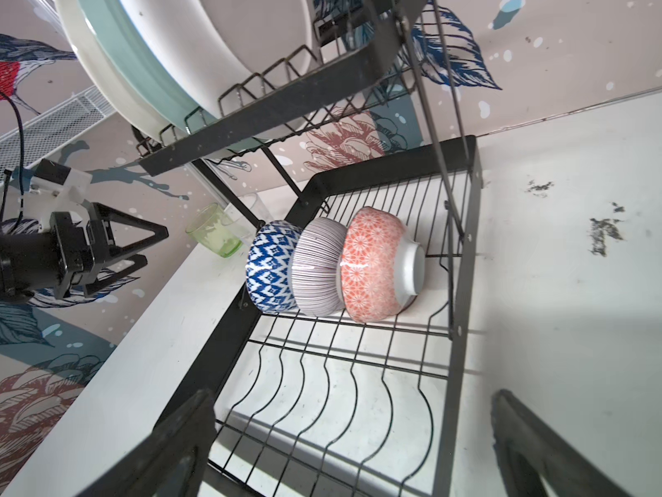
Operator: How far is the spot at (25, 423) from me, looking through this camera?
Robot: 0.588 m
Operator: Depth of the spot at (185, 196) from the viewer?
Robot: 0.835 m
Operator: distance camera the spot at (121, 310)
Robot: 0.711 m
